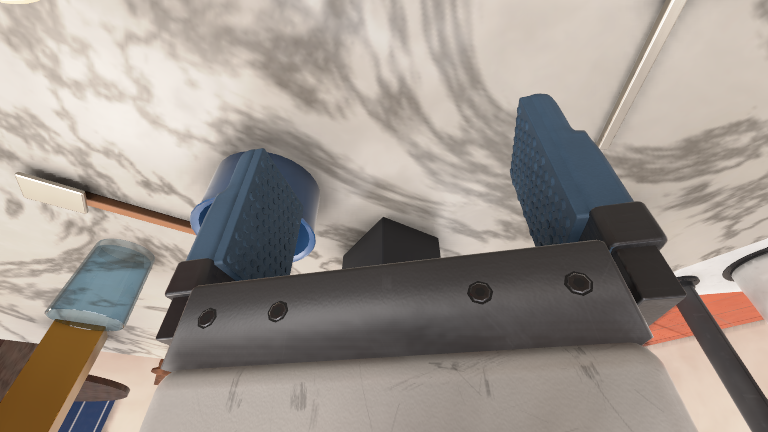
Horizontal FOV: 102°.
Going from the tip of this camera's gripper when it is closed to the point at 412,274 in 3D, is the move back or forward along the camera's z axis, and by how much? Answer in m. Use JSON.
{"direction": "back", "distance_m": 0.062}

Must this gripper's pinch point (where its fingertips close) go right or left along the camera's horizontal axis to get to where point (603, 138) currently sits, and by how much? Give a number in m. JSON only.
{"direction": "right", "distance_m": 0.176}

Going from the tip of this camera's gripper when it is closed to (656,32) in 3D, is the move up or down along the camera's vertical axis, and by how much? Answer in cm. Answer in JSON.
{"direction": "up", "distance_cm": 9.1}

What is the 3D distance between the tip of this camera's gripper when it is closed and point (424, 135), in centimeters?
14.3

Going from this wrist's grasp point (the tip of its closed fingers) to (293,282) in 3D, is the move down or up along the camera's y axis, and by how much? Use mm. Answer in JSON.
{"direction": "down", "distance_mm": 38}

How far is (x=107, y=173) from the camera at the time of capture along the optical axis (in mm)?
296

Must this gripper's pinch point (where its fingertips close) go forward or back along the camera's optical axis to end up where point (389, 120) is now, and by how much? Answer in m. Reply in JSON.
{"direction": "forward", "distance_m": 0.121}

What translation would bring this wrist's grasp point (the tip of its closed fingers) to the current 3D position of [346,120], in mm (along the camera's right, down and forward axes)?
(-33, -54, 121)

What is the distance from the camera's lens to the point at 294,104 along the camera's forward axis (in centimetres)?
23.9

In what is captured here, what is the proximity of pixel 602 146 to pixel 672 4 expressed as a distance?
0.344ft

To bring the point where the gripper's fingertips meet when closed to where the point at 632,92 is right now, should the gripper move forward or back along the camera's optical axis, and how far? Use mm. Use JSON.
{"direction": "forward", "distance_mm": 95}

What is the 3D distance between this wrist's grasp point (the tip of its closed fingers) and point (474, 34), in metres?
0.129

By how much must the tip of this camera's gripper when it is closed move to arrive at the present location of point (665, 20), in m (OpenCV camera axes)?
(0.165, -0.095, 0.058)

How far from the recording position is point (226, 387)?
0.061 metres

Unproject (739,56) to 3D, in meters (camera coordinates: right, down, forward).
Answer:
(0.238, -0.107, 0.210)

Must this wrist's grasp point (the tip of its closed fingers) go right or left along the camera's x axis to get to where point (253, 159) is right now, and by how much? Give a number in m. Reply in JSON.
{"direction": "left", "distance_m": 0.053}

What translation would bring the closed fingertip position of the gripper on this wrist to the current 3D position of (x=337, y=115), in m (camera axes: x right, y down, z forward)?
(-0.040, -0.056, 0.117)

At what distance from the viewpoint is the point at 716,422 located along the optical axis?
299.2 centimetres
